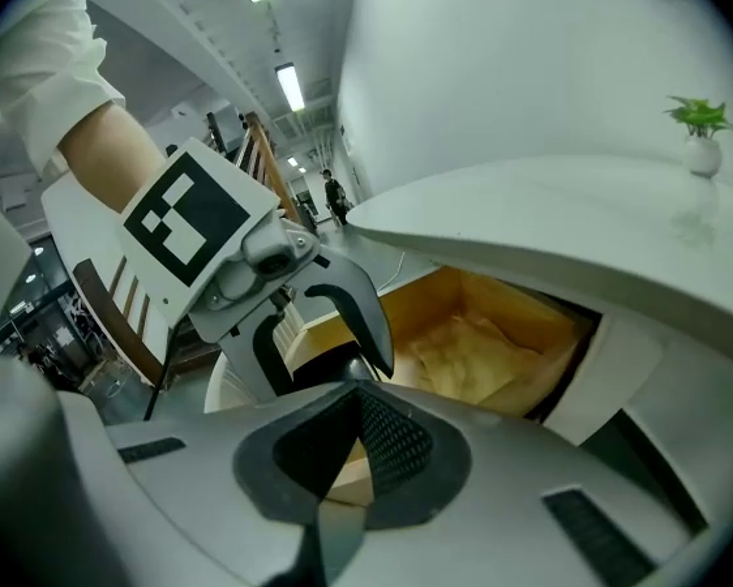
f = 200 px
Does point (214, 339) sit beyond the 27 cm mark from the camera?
nope
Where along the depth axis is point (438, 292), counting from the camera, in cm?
37 cm
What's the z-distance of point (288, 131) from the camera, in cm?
322 cm
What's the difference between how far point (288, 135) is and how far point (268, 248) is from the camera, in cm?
332 cm
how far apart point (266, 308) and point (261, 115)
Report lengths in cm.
382 cm
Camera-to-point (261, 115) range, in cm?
219 cm
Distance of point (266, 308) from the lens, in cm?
12 cm
